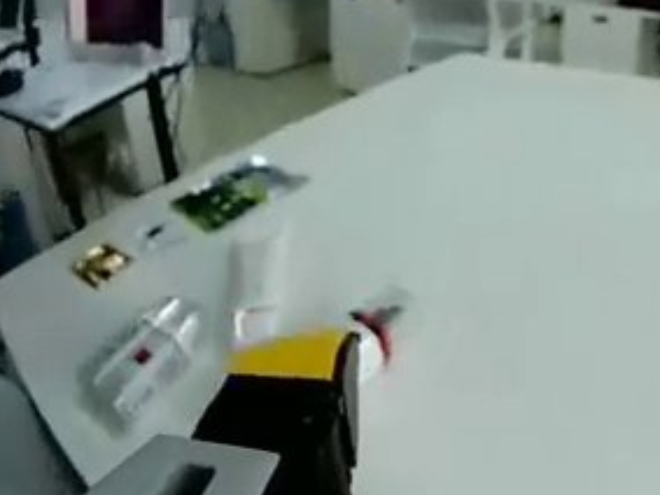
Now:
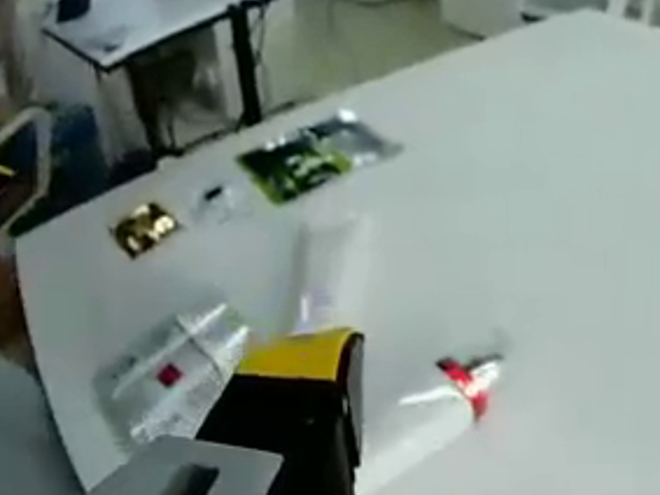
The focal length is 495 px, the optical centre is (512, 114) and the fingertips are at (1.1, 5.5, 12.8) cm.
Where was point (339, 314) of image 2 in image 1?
[275, 306]
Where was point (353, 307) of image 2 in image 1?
[282, 296]
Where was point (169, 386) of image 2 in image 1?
[143, 363]
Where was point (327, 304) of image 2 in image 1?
[263, 300]
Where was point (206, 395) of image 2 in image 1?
[174, 370]
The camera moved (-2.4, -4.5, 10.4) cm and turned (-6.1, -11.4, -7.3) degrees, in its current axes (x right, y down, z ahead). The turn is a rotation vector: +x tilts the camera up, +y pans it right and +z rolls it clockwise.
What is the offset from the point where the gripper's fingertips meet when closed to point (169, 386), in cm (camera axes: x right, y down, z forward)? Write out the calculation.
Match in image 1: (143, 363)
Lens distortion: too large to triangulate
Depth by eye: about 21.1 cm
Right of the camera: about -20.7 cm
Down from the camera: about 16.4 cm
Offset = (right, down, depth) - fingertips = (-20.7, 16.4, 21.1) - (1.1, 5.5, 12.8) = (-21.8, 10.9, 8.3) cm
Between the fingers? no
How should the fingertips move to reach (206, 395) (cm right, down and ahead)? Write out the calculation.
Match in image 1: (174, 370)
Lens distortion: too large to triangulate
Depth by eye: about 23.1 cm
Right of the camera: about -19.4 cm
Down from the camera: about 17.7 cm
Offset = (right, down, depth) - fingertips = (-19.4, 17.7, 23.1) - (1.1, 5.5, 12.8) = (-20.5, 12.2, 10.3) cm
Between the fingers? no
